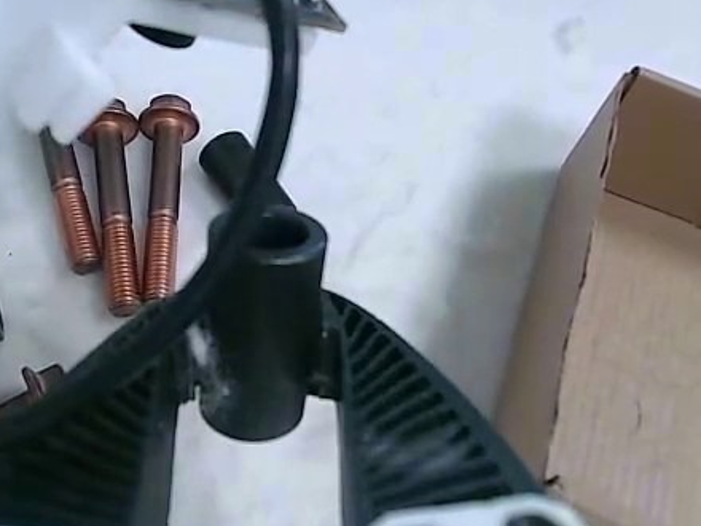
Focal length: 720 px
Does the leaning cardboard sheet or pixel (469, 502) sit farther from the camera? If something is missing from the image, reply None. None
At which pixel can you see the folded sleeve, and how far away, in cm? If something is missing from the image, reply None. None
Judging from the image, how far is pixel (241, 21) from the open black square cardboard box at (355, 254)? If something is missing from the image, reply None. None
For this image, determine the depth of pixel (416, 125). 28.8 cm
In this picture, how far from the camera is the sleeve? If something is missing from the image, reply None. 11.5 cm
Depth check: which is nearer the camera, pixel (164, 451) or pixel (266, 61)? pixel (164, 451)
